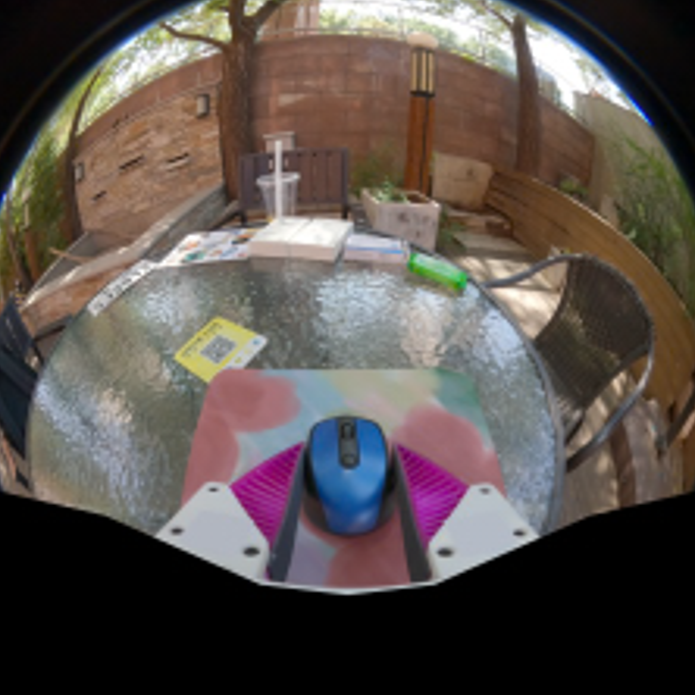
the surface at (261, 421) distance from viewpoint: 8.5 inches
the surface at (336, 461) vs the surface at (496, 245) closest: The surface at (336, 461)
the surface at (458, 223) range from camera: 102.3 inches
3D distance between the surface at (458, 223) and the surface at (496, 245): 19.3 inches
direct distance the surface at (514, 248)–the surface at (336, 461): 121.2 inches
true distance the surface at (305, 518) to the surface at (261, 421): 3.5 inches
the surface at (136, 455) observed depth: 7.0 inches
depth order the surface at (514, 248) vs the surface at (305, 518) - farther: The surface at (514, 248)
